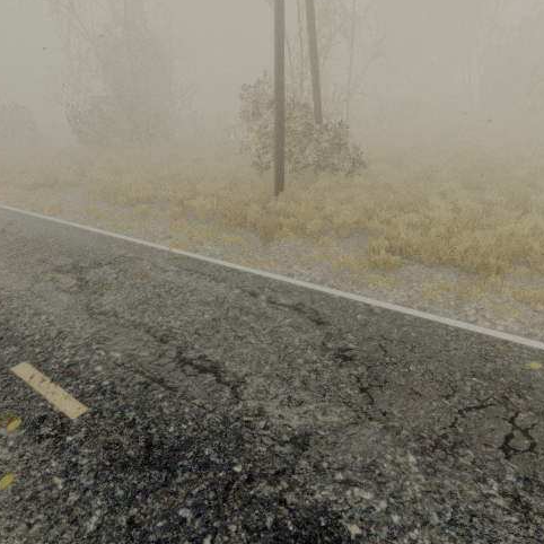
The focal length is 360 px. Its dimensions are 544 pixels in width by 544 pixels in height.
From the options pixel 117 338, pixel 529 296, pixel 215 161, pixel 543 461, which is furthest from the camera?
pixel 215 161

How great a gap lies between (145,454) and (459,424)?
2876 millimetres

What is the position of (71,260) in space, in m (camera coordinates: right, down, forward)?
(-4.17, -0.23, 7.62)

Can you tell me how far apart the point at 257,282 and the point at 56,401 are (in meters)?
3.32

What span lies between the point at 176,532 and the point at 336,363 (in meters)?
2.27

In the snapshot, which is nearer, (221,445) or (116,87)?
(221,445)

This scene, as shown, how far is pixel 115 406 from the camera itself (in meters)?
3.74

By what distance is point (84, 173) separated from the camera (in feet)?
57.0

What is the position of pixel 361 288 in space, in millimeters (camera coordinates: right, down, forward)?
(1502, 285, 5993)

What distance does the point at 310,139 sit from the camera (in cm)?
1231

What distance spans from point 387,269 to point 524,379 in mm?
3086

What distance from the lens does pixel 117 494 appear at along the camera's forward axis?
2870 mm

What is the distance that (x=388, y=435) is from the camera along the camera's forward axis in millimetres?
3160

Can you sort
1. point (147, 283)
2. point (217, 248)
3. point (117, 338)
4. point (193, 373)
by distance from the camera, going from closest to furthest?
point (193, 373), point (117, 338), point (147, 283), point (217, 248)

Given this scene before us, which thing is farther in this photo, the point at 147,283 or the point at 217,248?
the point at 217,248

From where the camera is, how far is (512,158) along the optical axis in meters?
12.2

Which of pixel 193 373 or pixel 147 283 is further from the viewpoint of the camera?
pixel 147 283

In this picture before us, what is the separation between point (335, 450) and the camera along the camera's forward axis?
10.0 feet

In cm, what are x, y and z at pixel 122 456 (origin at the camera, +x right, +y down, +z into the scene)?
(-134, 167, 319)

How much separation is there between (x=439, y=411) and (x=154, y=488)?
2657mm

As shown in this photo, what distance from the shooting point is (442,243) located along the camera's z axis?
6301mm

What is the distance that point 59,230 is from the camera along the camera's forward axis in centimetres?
963
